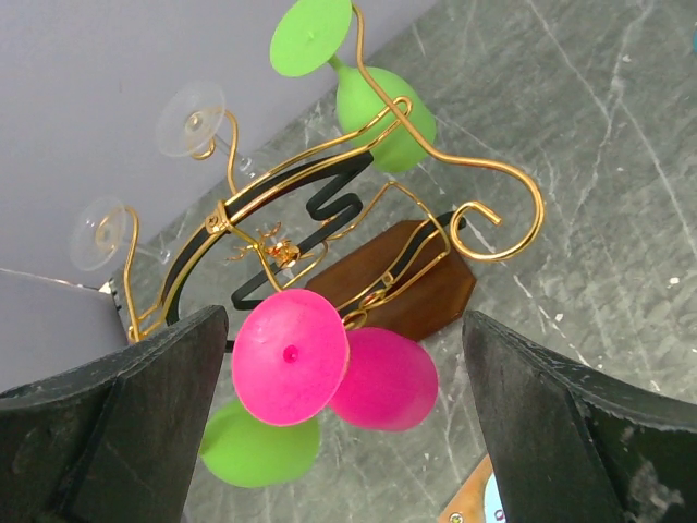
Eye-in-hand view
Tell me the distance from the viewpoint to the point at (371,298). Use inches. That's 18.9 inches.
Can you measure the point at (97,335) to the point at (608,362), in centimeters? They're about 69.2 centimeters apart.
